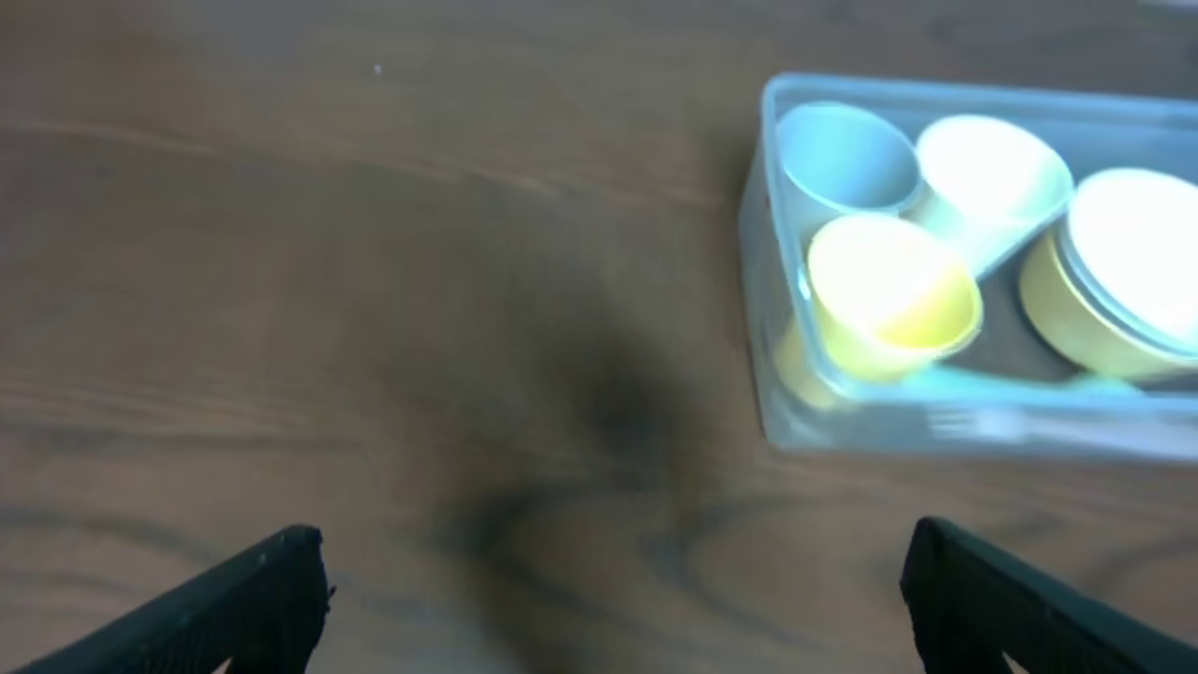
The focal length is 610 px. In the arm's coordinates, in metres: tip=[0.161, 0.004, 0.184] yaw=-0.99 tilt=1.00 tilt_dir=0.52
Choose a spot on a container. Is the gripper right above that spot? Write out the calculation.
Container: pixel (787, 401)
Spot straight below the gripper: (557, 648)
Error right in the picture ~ 0.100 m
Error up in the picture ~ 0.102 m
Picture right, in the arm's axes = (cos(yaw), sin(yaw)) = (cos(-0.99), sin(-0.99)) = (0.549, -0.836)
Picture up, in the arm's axes = (-sin(yaw), cos(yaw)) = (0.836, 0.549)
Move = error right * picture right + error up * picture up = 0.100 * (0.549, -0.836) + 0.102 * (0.836, 0.549) = (0.140, -0.028) m
Goal = tip + move = (0.161, 0.004) + (0.140, -0.028) = (0.301, -0.024) m
Distance to move = sqrt(0.140**2 + (-0.028)**2) = 0.143 m
Lined up (within 0.02 m)? 0.143 >= 0.02, so no
